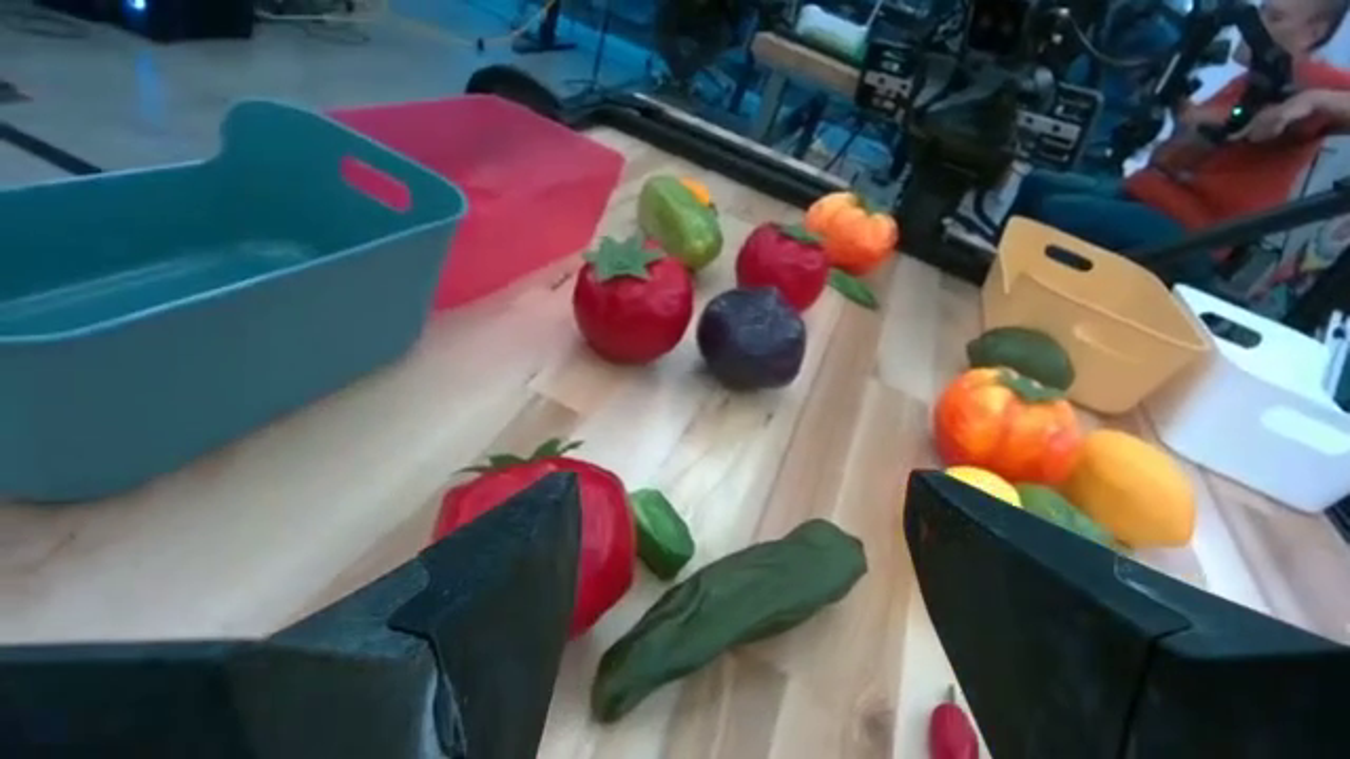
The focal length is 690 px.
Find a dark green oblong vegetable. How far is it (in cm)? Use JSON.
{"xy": [762, 589], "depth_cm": 24.8}
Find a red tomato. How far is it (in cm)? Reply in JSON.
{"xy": [635, 285], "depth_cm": 35.5}
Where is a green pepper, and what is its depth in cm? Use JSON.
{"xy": [678, 220], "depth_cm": 49.5}
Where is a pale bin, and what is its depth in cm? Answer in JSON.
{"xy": [1112, 336], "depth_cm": 49.5}
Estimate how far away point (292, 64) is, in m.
2.876
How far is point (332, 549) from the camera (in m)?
0.243
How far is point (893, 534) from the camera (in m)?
0.344
